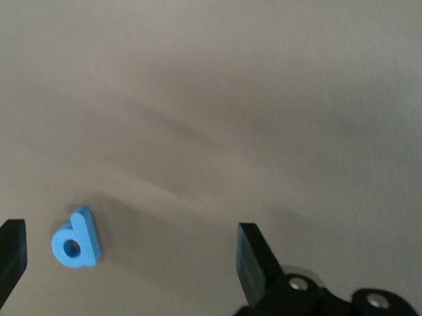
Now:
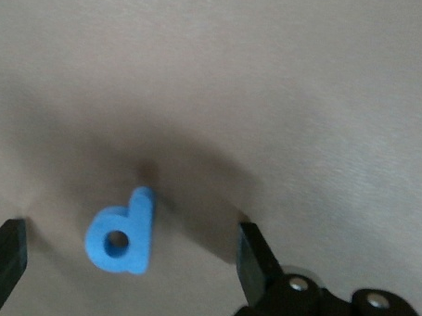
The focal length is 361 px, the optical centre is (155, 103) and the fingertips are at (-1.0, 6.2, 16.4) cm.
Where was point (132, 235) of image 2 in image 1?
[80, 242]
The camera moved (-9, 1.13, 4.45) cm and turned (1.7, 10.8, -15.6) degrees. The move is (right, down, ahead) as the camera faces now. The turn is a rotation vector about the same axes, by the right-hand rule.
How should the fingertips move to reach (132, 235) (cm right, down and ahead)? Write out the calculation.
Same point in image 1: (80, 242)
Lens distortion: small
Without the rotation = (80, 242) rotated by (-1.7, -10.8, 15.6) degrees = (-36, 227)
Parallax in x = -36 − 132 = -168 px
Pixels from centre = -36 − 155 = -191 px
Depth = (focal length × move right − pixels from centre × move ahead) / parallax = (361 × (-9) − (-191) × 4.45) / (-168) = (-3249 − (-849.95)) / (-168) = -2399.05 / (-168) = 14.3 cm
Right of the camera = (x − centre x) × depth / focal length = (132 − 155) × 14.3 / 361 = -0.9 cm
Down from the camera = (y − centre y) × depth / focal length = (235 − 103) × 14.3 / 361 = 5.2 cm
Offset = (right, down, depth) − fingertips = (-0.9, 5.2, 14.3) − (-1.0, 6.2, 16.4) = (0.1, -1.0, -2.1) cm
Would the fingertips close on that exact spot? maybe
